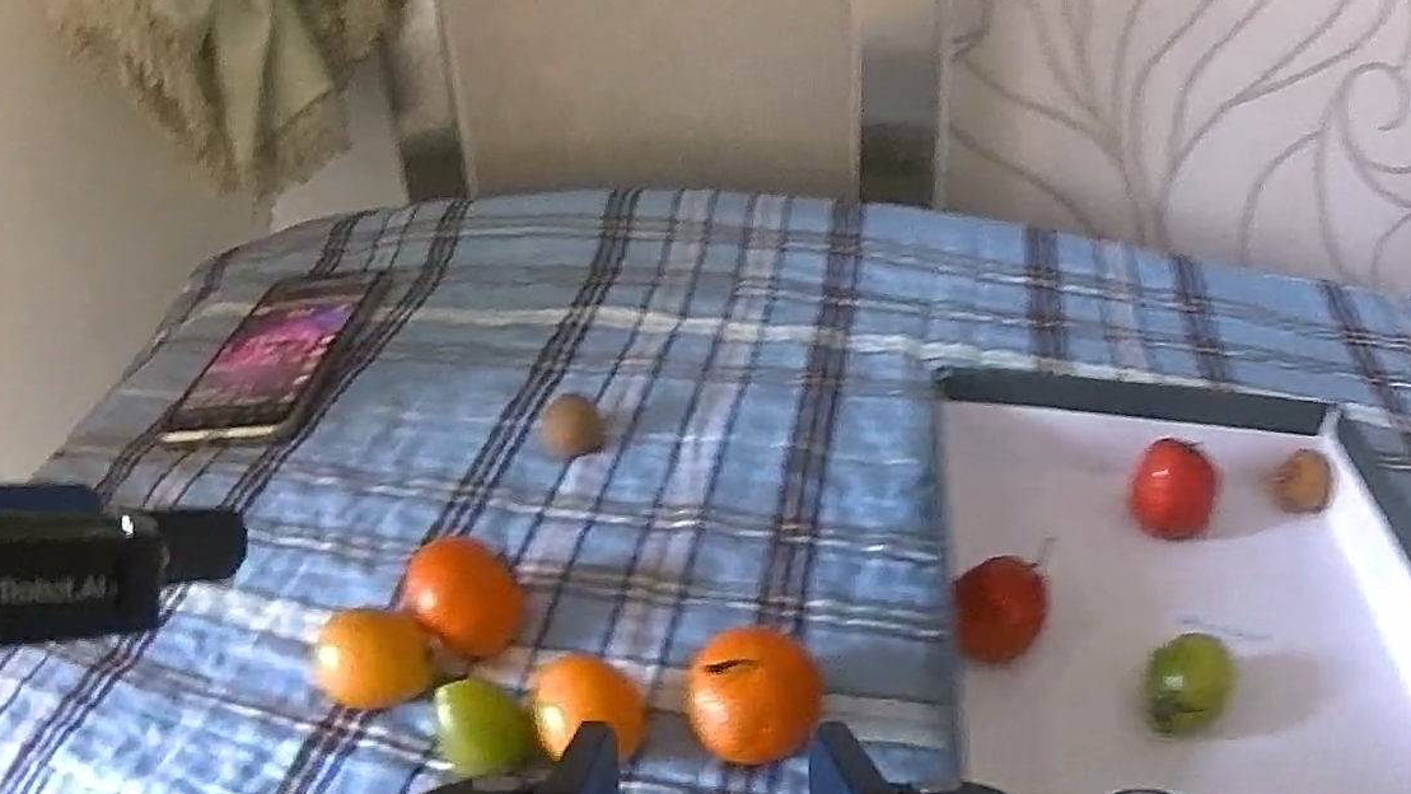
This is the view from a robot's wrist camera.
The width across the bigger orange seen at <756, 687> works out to 3.6 cm.
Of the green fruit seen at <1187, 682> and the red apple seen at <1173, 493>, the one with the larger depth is the red apple.
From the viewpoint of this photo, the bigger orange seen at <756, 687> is 24.7 cm away.
